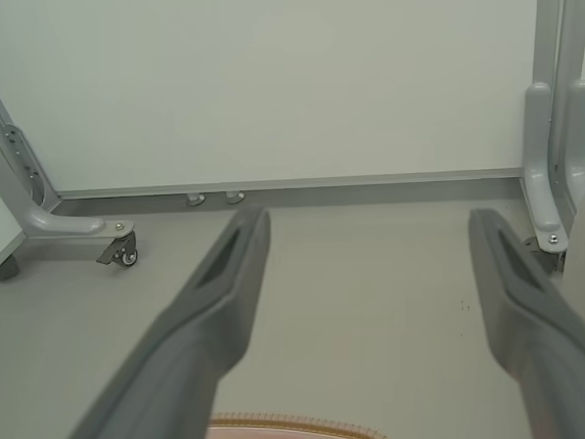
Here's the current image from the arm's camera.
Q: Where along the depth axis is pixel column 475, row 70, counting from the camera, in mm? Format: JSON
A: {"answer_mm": 753}
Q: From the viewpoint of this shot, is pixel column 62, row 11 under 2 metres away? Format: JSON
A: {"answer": true}
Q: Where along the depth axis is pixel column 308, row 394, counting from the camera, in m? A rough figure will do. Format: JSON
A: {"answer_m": 0.68}
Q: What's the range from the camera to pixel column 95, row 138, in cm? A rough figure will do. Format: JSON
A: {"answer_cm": 99}
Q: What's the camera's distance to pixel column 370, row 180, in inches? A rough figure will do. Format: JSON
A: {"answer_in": 36}
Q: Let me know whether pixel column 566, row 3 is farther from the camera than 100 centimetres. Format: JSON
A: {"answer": false}
